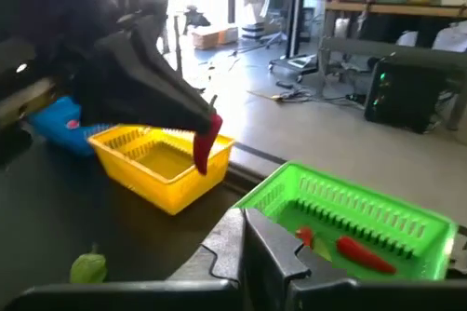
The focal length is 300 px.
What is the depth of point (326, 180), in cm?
29.7
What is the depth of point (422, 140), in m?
2.256
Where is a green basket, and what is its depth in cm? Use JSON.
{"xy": [302, 198], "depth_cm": 32.0}
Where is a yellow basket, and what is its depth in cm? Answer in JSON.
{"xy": [143, 153], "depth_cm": 43.2}
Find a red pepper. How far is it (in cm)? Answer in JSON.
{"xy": [350, 248], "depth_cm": 27.3}
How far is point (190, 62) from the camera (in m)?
4.157
